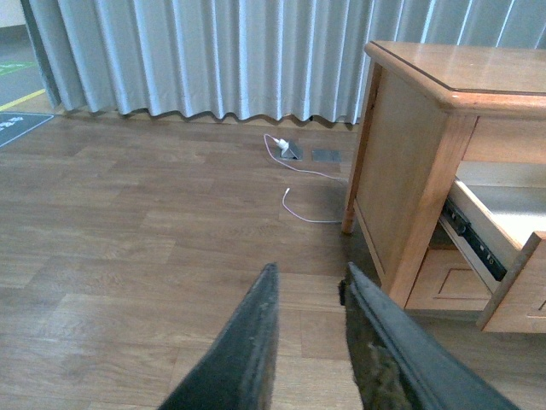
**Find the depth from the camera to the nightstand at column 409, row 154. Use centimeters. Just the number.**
54.2

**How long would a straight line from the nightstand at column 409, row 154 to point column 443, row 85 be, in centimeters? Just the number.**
14.1

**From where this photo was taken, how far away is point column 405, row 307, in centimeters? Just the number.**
63.0

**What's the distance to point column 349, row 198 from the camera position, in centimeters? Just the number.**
95.5

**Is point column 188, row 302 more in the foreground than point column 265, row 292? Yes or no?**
No.

